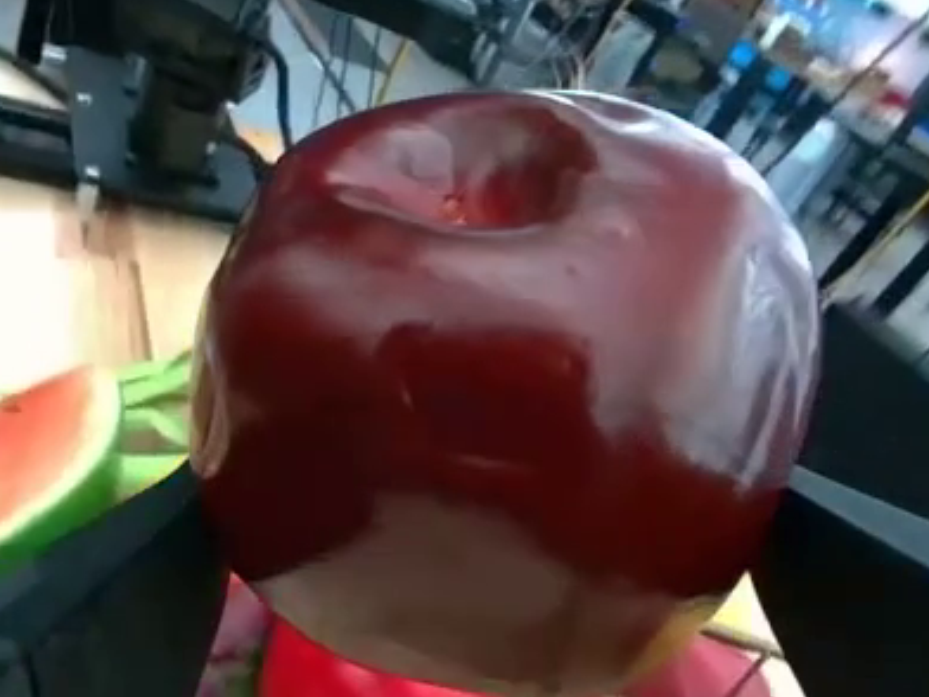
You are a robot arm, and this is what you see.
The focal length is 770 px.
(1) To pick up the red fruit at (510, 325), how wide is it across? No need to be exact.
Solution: About 0.07 m.
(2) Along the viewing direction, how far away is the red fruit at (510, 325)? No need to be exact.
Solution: I'd estimate 0.07 m.
